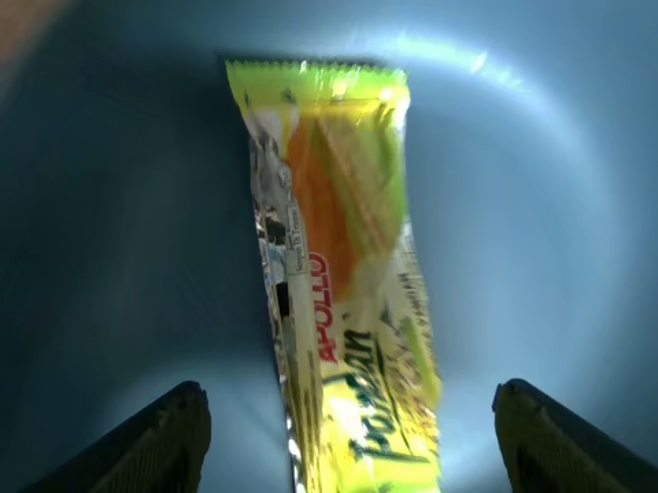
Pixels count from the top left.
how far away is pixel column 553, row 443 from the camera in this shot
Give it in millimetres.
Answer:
Approx. 70 mm.
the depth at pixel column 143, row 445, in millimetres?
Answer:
Approx. 68 mm.
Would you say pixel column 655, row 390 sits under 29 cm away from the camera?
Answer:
Yes.
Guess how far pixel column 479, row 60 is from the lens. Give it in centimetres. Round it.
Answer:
Approx. 13 cm.
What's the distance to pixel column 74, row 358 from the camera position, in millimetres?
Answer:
Approx. 107 mm.
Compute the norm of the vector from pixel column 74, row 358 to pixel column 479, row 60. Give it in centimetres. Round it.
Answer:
Approx. 14 cm.
